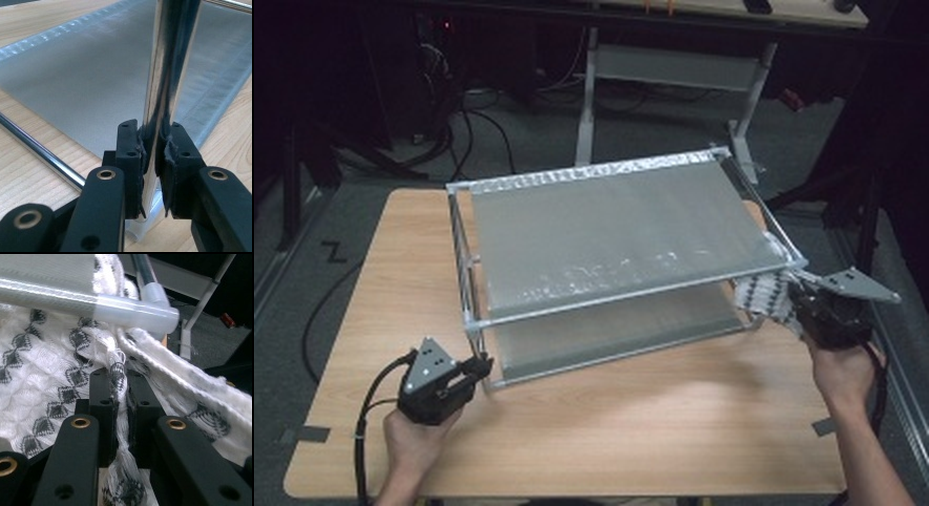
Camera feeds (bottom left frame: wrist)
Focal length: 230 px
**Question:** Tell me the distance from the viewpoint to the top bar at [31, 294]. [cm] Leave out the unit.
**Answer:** 9.9

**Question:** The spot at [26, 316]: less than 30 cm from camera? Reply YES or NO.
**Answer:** YES

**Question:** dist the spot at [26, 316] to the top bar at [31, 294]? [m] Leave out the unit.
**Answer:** 0.037

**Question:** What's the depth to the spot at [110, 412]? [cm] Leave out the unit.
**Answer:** 8.0

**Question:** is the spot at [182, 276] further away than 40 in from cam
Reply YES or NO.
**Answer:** YES

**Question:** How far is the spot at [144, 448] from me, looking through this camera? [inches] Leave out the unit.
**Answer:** 3.3

